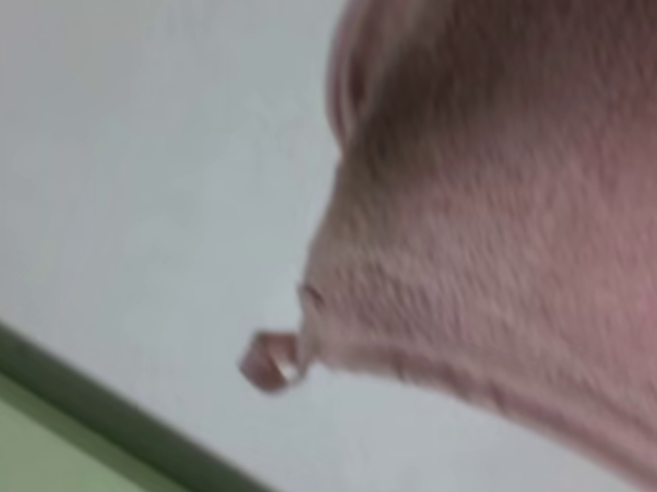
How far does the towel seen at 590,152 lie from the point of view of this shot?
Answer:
7 in
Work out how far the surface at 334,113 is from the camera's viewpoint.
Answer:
8 in
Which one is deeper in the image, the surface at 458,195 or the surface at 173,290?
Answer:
The surface at 173,290
